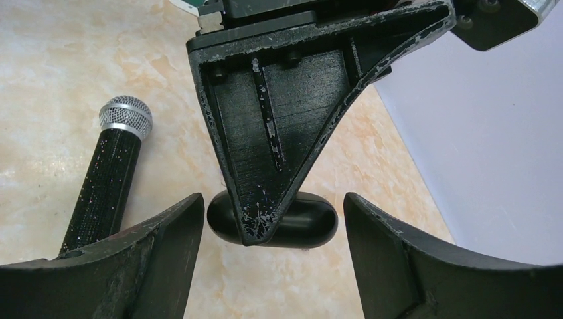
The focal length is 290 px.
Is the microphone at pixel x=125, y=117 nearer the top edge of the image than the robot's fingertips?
Yes.
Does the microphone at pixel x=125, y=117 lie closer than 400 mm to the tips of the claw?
Yes.
